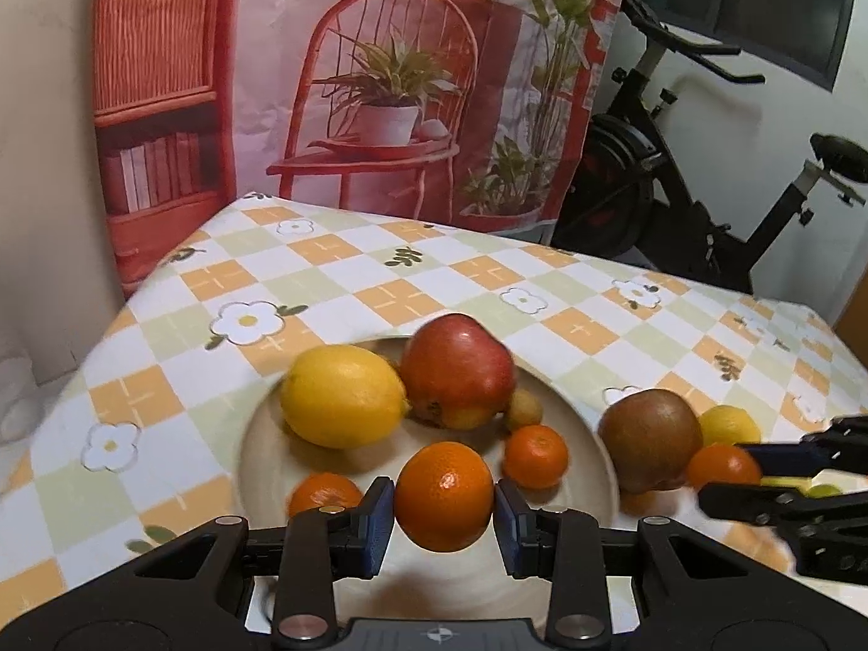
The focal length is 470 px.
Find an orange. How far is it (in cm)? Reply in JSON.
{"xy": [444, 497], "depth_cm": 13.5}
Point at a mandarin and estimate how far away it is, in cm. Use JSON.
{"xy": [722, 466], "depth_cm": 19.8}
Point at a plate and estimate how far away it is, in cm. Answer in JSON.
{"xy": [262, 450], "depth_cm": 22.3}
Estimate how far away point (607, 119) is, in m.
1.22
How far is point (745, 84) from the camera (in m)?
1.01
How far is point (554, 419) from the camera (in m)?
0.28
